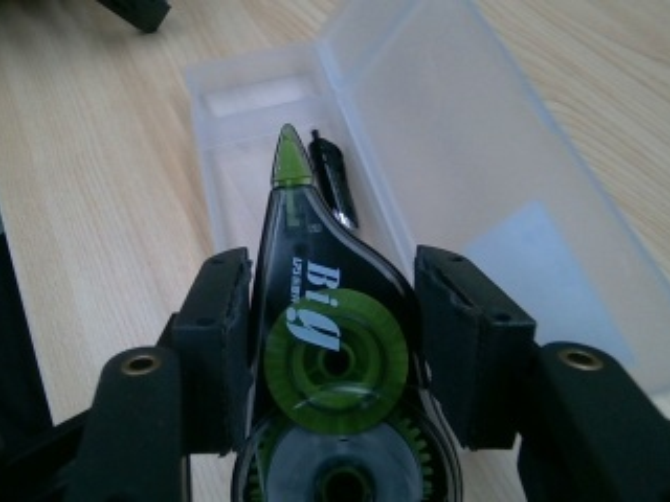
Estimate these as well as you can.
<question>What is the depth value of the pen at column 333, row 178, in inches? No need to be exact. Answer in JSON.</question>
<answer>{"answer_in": 8}</answer>
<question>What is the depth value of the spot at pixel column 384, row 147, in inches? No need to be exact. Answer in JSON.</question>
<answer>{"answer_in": 9}</answer>
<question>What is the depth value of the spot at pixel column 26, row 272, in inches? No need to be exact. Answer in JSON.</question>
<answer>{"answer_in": 8}</answer>
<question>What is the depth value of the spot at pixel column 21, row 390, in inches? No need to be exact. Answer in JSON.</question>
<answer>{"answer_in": 9}</answer>
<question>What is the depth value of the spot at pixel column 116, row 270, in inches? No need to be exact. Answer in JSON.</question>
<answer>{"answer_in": 8}</answer>
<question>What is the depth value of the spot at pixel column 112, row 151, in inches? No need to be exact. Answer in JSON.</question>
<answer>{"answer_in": 9}</answer>
